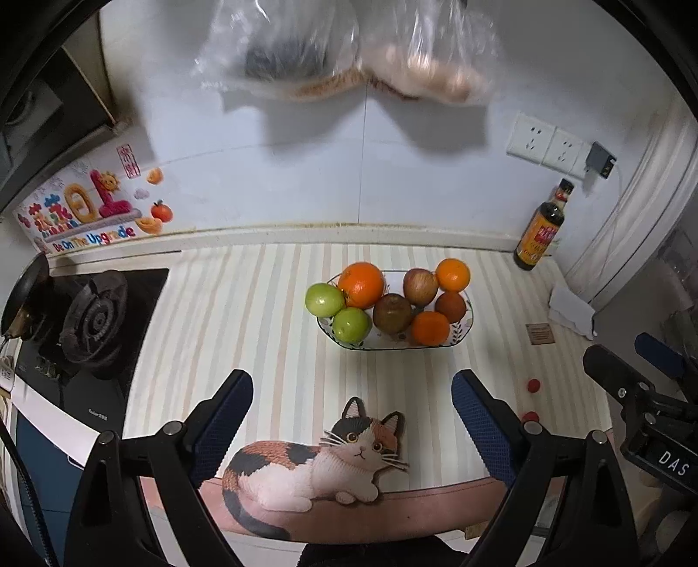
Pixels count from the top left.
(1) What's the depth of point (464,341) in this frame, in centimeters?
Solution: 43
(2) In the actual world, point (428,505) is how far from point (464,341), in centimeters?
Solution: 28
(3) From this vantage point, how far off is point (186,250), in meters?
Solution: 0.54
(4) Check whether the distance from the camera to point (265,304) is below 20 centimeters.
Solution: no
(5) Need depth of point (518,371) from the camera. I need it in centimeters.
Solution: 40
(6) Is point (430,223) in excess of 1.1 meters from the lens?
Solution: no
